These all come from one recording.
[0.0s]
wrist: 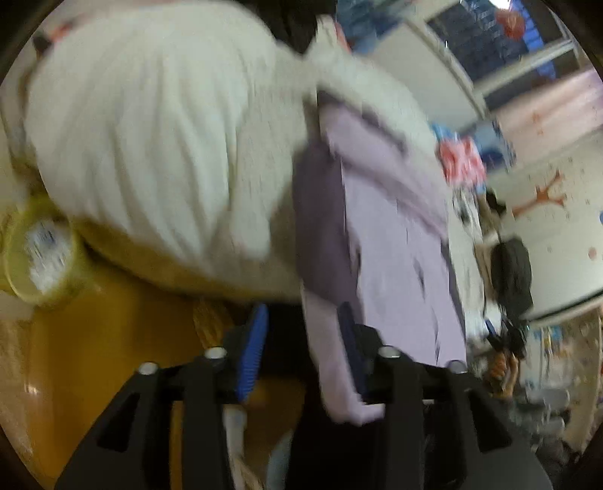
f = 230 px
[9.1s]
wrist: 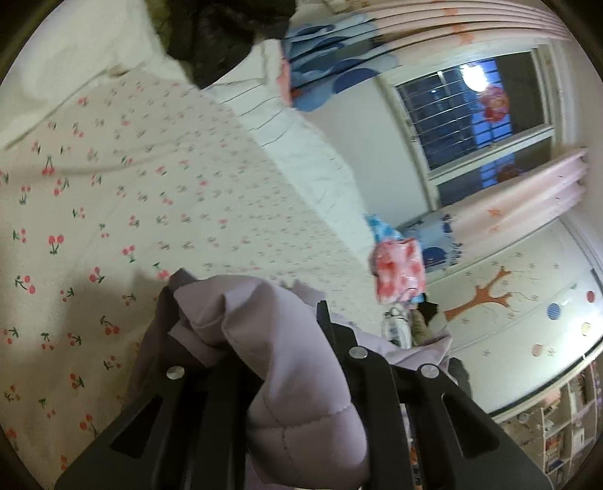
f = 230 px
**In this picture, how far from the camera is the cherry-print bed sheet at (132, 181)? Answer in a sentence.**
It's about 18.2 cm away.

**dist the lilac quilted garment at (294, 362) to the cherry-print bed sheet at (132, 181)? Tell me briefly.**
About 23.5 cm.

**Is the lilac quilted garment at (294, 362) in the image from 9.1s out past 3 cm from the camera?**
Yes.

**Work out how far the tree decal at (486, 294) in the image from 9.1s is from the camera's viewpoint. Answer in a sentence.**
The camera is 138.4 cm from the tree decal at (486, 294) in the image from 9.1s.

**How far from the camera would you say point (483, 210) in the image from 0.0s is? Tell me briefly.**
109.1 cm, roughly.

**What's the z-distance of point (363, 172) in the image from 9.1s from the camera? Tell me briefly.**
About 112.9 cm from the camera.

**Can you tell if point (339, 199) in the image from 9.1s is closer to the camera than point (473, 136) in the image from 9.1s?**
Yes.

